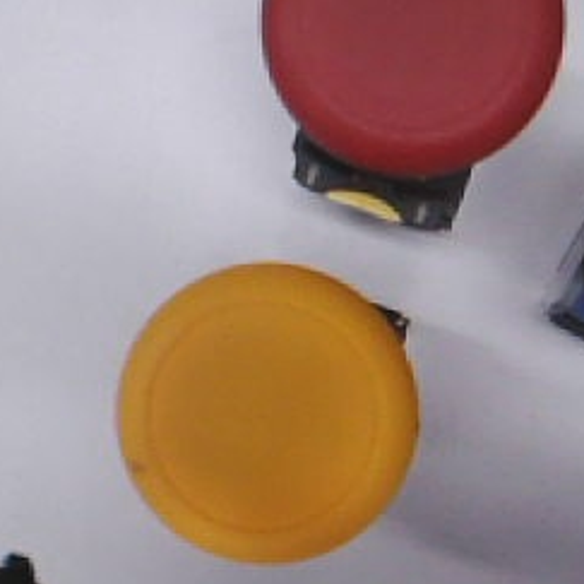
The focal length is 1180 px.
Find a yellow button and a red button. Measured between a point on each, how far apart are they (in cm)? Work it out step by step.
Yellow button: pixel (267, 383), depth ≈ 14.8 cm
Red button: pixel (412, 10), depth ≈ 14.7 cm
Gap in the image plane ≈ 5.0 cm
Depth gap = 14.8 − 14.7 = 0.1 cm
Distance = √(gap in the image plane² + depth gap²) = √(5.0² + 0.1²) = 5.0 cm
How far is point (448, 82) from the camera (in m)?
0.15
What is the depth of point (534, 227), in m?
0.22
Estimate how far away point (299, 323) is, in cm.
14.8
